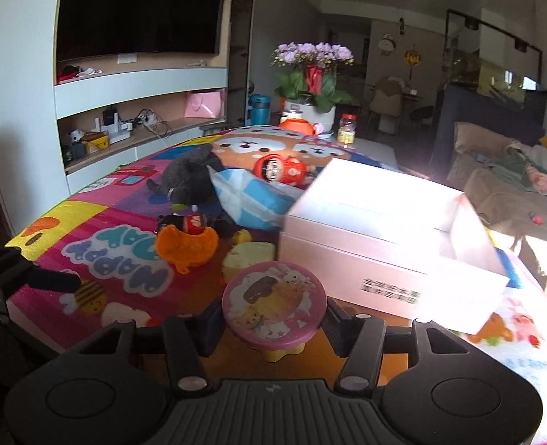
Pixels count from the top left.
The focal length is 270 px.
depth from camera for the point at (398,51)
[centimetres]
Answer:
about 400.2 centimetres
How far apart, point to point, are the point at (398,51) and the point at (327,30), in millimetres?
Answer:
about 1491 millimetres
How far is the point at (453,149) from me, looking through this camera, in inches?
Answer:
about 64.7 inches
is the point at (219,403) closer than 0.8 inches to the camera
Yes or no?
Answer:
no
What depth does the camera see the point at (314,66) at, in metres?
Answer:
about 1.153 metres
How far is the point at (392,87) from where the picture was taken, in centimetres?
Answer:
about 317.1 centimetres
